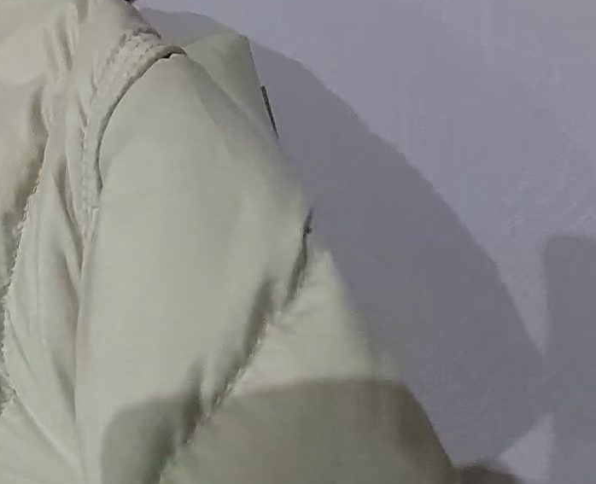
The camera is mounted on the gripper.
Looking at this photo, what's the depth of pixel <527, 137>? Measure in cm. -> 16.8
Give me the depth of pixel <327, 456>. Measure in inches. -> 2.7
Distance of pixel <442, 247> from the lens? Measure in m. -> 0.160
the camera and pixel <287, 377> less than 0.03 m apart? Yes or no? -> no
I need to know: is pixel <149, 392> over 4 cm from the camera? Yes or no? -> yes
